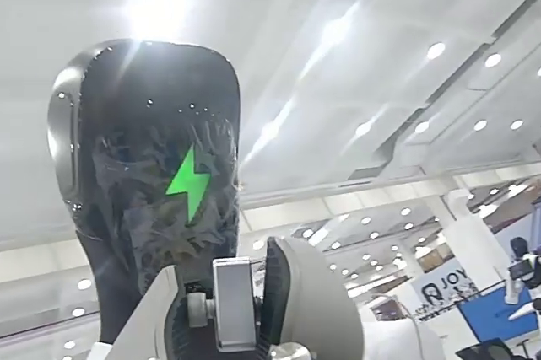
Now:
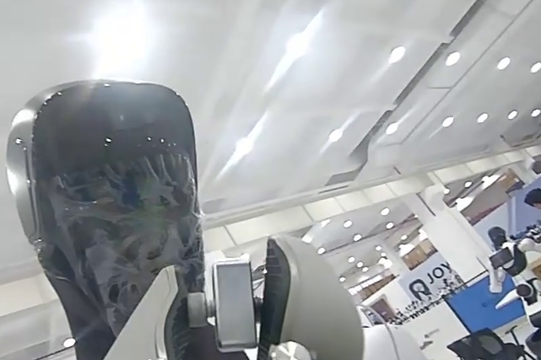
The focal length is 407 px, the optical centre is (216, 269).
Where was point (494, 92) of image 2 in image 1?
[531, 99]
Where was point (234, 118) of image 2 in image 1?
[262, 102]
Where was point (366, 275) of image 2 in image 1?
[379, 274]
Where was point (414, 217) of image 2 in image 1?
[435, 220]
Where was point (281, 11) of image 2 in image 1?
out of view
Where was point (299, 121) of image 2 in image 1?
[328, 112]
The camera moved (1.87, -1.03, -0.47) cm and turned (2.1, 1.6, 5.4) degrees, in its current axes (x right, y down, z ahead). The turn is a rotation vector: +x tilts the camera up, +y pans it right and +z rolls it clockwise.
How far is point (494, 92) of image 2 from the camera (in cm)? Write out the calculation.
Same point in image 1: (531, 99)
Lens distortion: small
Corrected for the turn = (531, 99) rotated by (-2.1, -1.6, -5.4) degrees = (493, 92)
Disparity in x = 493 - 494 = -1 px, too small to triangulate
Depth ≈ 641.5 cm
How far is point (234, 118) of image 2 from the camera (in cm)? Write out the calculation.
Same point in image 1: (262, 102)
Lens distortion: small
Corrected for the turn = (262, 102) rotated by (-2.1, -1.6, -5.4) degrees = (235, 117)
Disparity in x = 235 - 234 = 1 px, too small to triangulate
Depth ≈ 472.3 cm
